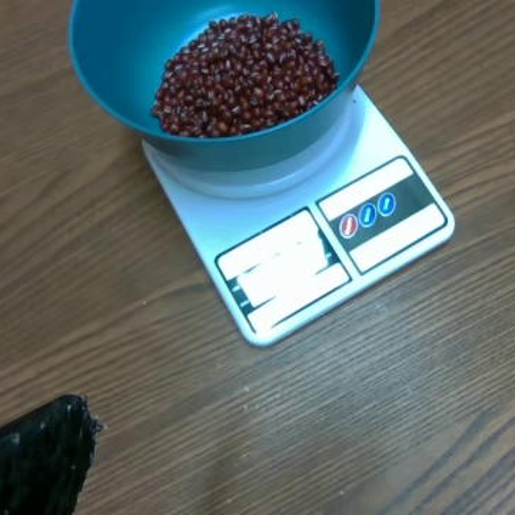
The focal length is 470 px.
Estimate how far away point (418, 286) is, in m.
0.300
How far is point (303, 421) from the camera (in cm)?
27.5
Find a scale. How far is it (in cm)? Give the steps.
Position in the image: (306, 226)
Endpoints: (197, 249), (396, 136)
Apparent span = √((396 − 197)² + (249 − 136)²) = 229 px
Physical span ≈ 15.0 cm
Distance = focal length × physical span ÷ apparent span = 470 × 15.0 ÷ 229 = 30.8 cm
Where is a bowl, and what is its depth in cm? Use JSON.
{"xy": [128, 33], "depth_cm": 28.4}
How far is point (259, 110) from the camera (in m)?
0.281
